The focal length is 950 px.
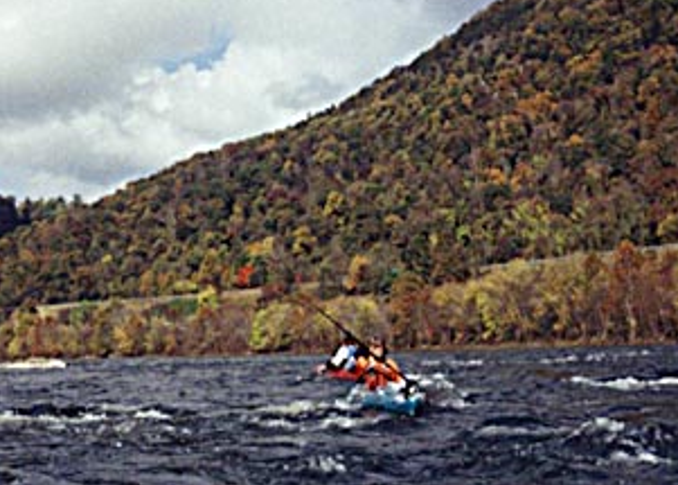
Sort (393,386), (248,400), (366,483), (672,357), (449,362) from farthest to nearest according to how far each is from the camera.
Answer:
1. (449,362)
2. (672,357)
3. (248,400)
4. (393,386)
5. (366,483)

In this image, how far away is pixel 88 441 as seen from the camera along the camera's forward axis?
23.6 metres

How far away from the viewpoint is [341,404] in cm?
3189

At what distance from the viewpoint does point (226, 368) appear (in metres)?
73.7

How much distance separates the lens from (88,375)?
66470 millimetres

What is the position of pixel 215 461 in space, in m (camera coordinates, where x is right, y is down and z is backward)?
(-2.55, 4.48, -19.40)

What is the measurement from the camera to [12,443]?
76.7ft

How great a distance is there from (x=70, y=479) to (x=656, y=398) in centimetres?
1973

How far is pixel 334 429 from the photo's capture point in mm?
24640

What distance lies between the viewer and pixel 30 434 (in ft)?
83.5

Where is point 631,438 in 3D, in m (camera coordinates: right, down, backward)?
(6.13, 4.13, -20.55)

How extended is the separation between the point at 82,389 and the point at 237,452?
2988 cm

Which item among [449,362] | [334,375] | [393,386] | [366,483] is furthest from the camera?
[449,362]

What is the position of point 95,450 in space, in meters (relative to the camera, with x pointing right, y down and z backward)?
(-5.65, 4.81, -21.79)

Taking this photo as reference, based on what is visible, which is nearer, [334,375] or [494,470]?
[494,470]

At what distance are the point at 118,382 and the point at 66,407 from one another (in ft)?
69.7

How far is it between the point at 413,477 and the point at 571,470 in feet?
8.86

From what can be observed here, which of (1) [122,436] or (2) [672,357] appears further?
(2) [672,357]

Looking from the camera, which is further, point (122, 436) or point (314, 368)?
point (314, 368)

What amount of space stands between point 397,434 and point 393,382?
640cm

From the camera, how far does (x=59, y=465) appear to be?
63.4ft

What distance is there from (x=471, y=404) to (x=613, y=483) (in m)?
15.7

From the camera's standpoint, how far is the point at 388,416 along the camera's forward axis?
2766cm
